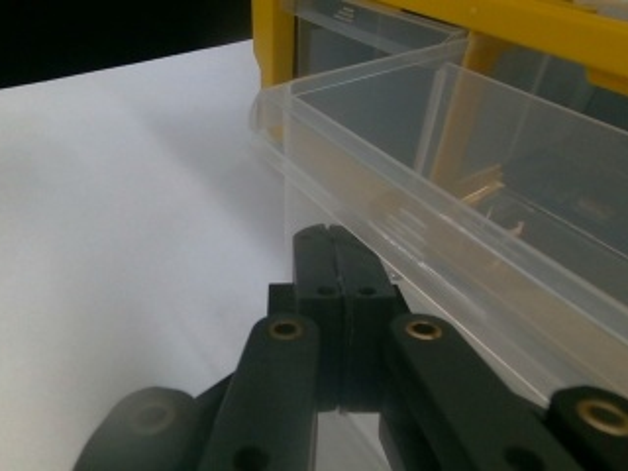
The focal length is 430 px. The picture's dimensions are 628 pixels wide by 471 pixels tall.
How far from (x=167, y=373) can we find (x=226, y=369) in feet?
0.075

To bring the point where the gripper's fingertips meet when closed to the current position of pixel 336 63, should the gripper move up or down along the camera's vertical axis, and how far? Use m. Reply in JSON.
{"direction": "up", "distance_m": 0.099}

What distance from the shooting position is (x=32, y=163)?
264 millimetres

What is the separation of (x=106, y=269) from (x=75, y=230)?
0.038 metres

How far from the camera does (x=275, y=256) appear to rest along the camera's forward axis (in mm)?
215

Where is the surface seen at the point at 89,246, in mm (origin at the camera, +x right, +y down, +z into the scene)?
(-116, 6, 213)

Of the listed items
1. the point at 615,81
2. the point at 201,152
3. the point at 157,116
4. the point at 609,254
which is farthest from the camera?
the point at 157,116

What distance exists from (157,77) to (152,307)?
26.7cm

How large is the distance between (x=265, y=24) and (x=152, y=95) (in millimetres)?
150

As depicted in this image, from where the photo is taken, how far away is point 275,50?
9.76 inches

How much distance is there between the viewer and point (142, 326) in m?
0.179

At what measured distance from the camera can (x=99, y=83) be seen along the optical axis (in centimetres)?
36.1

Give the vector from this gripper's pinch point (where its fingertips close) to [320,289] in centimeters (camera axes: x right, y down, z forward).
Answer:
(-0.1, 0.4, -3.0)

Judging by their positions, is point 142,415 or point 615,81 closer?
point 142,415

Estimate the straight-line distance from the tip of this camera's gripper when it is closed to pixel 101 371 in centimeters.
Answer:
10.9

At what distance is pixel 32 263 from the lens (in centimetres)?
20.1

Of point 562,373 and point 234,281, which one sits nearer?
point 562,373

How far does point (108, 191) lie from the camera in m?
0.248

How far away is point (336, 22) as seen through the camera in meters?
0.199

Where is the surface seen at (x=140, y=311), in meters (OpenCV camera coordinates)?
(-0.077, 0.033, 0.185)

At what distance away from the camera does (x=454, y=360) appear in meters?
0.066

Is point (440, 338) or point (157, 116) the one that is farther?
point (157, 116)

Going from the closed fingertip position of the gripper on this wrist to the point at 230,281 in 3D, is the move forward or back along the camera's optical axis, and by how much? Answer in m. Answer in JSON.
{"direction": "forward", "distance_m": 0.088}

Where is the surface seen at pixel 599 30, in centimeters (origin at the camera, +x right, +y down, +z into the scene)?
(8.1, -5.8, 12.4)

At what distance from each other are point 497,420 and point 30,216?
0.822 ft

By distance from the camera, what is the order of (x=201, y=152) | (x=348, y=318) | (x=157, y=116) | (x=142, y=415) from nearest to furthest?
(x=142, y=415), (x=348, y=318), (x=201, y=152), (x=157, y=116)

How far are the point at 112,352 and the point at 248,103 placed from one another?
237 millimetres
